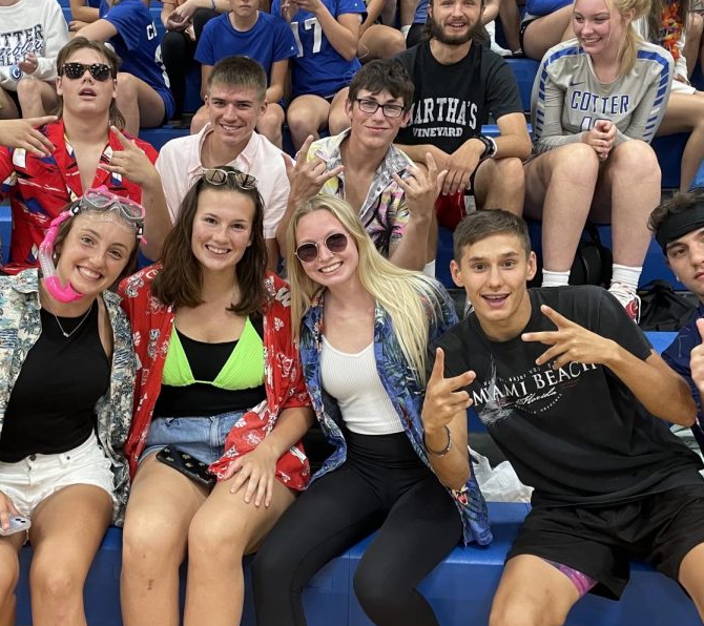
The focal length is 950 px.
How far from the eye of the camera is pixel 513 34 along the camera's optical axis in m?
4.20

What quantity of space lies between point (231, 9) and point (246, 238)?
1632 millimetres

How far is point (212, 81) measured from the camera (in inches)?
100

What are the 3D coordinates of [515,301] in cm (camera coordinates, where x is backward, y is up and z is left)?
(-187, 2, -32)

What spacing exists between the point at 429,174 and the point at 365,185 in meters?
0.28

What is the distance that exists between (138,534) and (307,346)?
534mm

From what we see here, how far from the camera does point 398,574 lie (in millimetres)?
1857

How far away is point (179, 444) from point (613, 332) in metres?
0.94

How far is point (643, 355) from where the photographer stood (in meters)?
1.87

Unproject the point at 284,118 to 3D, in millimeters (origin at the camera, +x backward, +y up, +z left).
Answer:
(-3405, 702, 244)

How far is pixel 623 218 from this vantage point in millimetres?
2707

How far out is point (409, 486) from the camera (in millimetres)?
2055

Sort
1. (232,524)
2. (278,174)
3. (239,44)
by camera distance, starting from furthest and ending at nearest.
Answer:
1. (239,44)
2. (278,174)
3. (232,524)

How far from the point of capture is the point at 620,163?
8.93 feet

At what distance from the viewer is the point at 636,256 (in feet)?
8.87

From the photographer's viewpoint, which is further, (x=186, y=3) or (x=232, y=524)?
(x=186, y=3)

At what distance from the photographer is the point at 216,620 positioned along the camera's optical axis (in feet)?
5.94

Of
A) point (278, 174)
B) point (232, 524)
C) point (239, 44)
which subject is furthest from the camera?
point (239, 44)

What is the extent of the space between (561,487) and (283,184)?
3.88 feet

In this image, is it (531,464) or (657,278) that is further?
(657,278)

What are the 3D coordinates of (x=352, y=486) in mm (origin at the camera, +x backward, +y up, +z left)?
(-2031, -369, -1)

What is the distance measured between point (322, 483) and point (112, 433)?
1.51 feet

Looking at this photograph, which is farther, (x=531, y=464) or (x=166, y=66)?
(x=166, y=66)
